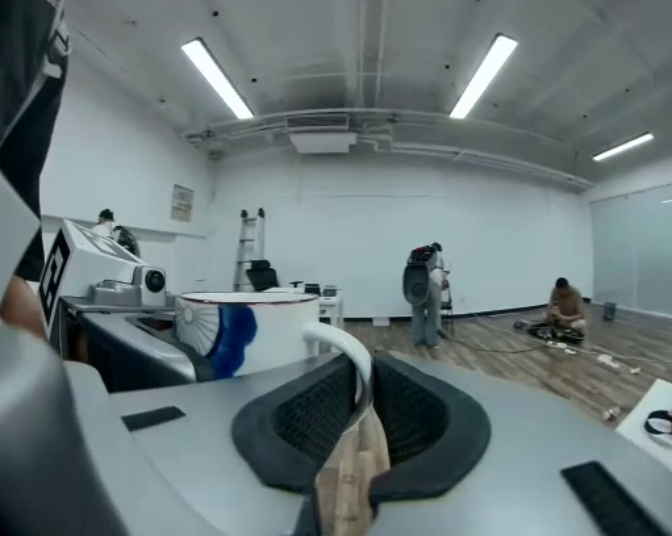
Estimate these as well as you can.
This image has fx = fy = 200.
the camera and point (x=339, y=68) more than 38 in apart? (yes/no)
yes
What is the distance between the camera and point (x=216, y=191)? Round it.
about 3.73 m
